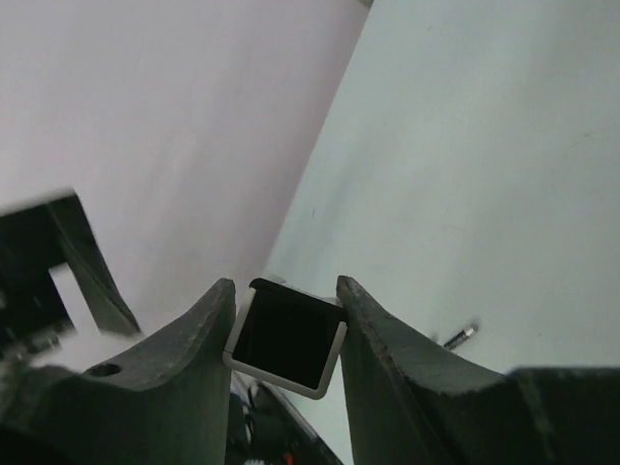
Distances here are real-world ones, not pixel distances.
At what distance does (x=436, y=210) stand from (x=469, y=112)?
12.8 cm

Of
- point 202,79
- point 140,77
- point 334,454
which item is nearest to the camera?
point 334,454

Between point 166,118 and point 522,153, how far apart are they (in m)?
0.57

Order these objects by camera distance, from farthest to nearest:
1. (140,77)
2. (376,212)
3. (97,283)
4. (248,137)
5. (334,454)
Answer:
(248,137) → (140,77) → (376,212) → (334,454) → (97,283)

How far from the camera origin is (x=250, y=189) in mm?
858

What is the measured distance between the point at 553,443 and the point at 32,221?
12.60 inches

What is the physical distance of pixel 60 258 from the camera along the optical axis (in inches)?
11.35

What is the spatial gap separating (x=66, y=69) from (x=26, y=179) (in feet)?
0.61

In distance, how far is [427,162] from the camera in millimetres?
578

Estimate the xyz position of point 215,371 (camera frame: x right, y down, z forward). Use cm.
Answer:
(-1.8, 2.7, 8.4)

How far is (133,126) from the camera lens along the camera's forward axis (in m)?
0.73

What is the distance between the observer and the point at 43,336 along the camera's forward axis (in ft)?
0.93

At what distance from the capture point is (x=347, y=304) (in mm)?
115

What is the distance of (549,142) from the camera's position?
17.63 inches

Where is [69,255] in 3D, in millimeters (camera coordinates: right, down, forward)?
(-162, 16, 285)

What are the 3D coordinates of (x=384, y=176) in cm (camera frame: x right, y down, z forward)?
(10.7, -8.0, 63.6)

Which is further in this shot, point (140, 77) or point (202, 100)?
point (202, 100)

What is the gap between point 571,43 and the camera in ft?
1.53

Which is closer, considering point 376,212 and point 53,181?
point 376,212

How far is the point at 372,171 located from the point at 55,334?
1.601 feet

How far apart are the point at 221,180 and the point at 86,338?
1.235 feet

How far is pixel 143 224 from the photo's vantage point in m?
0.77

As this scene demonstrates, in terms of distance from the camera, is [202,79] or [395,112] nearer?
[395,112]
